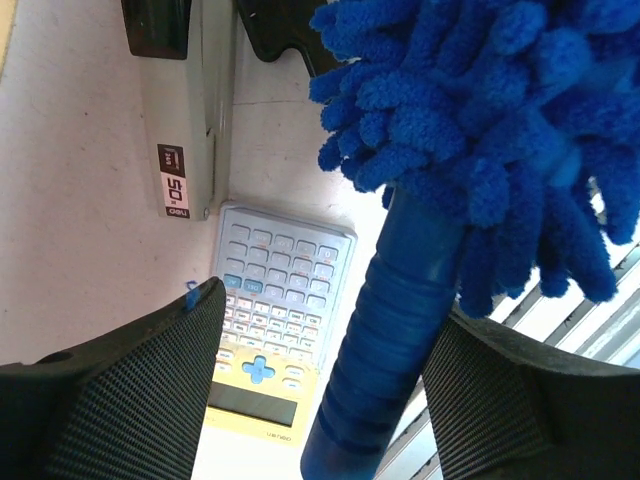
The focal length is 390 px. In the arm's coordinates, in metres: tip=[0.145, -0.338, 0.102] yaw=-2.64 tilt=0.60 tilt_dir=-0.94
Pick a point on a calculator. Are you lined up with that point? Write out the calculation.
Calculator: at (281, 264)
Where the gripper would land if it went straight down: (327, 234)
Gap right in the picture ~ -0.026 m
Gap up in the picture ~ -0.019 m
Picture right, in the arm's axes = (cos(yaw), sin(yaw)) = (cos(-2.64), sin(-2.64)) = (-0.877, -0.481)
Picture up, in the arm's axes = (-sin(yaw), cos(yaw)) = (0.481, -0.877)
Move = gap right * picture right + gap up * picture up = -0.026 * (-0.877, -0.481) + (-0.019) * (0.481, -0.877) = (0.014, 0.029) m
New position = tip + move = (0.145, -0.338) + (0.014, 0.029) = (0.159, -0.309) m
Distance to move = sqrt(0.014**2 + 0.029**2) = 0.032 m
Lined up (within 0.02 m)? 0.032 >= 0.02, so no
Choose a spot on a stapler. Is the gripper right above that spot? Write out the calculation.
Stapler: at (181, 39)
Where the gripper would land if it went straight down: (327, 234)
Gap right in the picture ~ -0.060 m
Gap up in the picture ~ 0.094 m
Picture right, in the arm's axes = (cos(yaw), sin(yaw)) = (cos(-2.64), sin(-2.64)) = (-0.877, -0.481)
Picture up, in the arm's axes = (-sin(yaw), cos(yaw)) = (0.481, -0.877)
Move = gap right * picture right + gap up * picture up = -0.060 * (-0.877, -0.481) + 0.094 * (0.481, -0.877) = (0.098, -0.054) m
New position = tip + move = (0.145, -0.338) + (0.098, -0.054) = (0.243, -0.392) m
Distance to move = sqrt(0.098**2 + (-0.054)**2) = 0.112 m
Lined up (within 0.02 m)? 0.112 >= 0.02, so no
